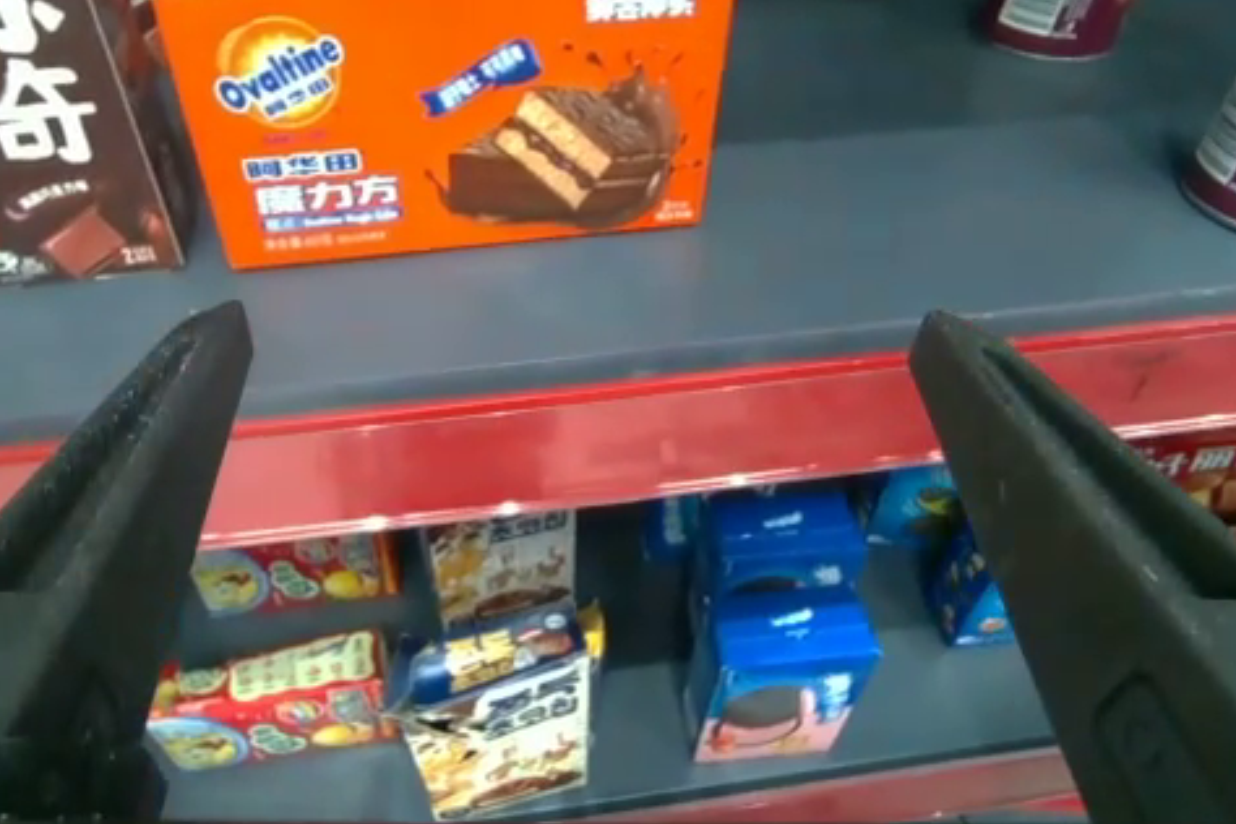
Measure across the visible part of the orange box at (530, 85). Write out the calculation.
Real span ≈ 17.3 cm
Edge pixels: (183, 108), (721, 73)
Apparent span = √((721 - 183)² + (108 - 73)²) = 539 px
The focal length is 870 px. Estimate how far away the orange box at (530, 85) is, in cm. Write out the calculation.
Distance from the camera = focal length · real span / apparent span = 870 · 17.3 / 539 = 27.9 cm
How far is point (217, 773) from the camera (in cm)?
58.1
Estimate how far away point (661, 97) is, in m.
0.29
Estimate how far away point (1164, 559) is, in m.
0.08
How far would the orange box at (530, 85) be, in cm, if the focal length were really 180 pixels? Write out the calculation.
Distance from the camera = focal length · real span / apparent span = 180 · 17.3 / 539 = 5.8 cm
